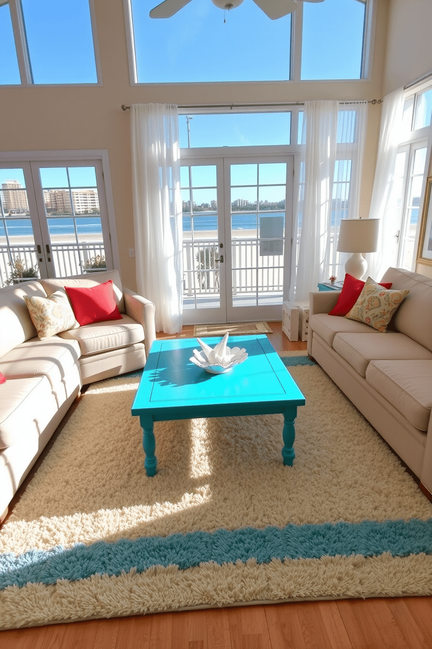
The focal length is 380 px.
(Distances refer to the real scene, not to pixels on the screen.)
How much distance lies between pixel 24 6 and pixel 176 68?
1.72 meters

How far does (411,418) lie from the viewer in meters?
2.03

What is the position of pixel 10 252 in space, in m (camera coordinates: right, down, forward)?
(-2.53, -0.89, 4.71)

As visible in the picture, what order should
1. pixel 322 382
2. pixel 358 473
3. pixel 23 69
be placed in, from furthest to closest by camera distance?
pixel 23 69 → pixel 322 382 → pixel 358 473

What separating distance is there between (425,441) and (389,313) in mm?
1398

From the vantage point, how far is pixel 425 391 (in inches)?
81.1

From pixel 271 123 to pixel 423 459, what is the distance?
410 cm

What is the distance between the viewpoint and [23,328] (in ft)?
10.6

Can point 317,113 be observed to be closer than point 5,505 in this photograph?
No

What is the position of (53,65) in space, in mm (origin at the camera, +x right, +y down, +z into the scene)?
(-1813, -2886, 4258)

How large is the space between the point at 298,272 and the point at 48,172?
127 inches

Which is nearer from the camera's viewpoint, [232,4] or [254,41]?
[232,4]

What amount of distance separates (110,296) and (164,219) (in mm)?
1269

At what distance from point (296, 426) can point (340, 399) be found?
1.87ft

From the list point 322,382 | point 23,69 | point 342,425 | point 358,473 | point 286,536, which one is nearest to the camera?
point 286,536

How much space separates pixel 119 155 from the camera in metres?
4.48

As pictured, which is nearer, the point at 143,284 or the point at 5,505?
the point at 5,505

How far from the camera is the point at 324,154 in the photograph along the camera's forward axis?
14.5 feet

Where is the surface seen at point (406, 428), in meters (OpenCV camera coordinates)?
(1.07, 0.58, 2.14)

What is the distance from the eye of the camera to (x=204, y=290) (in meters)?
5.05

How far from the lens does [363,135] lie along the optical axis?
4453 mm

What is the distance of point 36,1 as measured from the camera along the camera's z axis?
4141mm

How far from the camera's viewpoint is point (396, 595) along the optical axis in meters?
1.54
